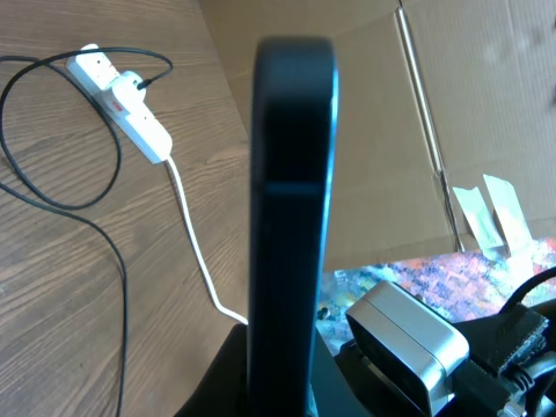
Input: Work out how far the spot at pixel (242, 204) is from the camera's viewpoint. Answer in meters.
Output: 0.911
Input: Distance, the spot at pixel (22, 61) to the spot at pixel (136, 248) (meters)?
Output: 0.290
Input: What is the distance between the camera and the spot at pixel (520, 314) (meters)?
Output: 0.179
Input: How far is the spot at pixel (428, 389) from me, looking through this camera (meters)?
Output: 0.136
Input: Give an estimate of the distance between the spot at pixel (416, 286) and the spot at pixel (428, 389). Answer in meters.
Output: 1.013
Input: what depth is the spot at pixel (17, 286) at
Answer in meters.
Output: 0.393
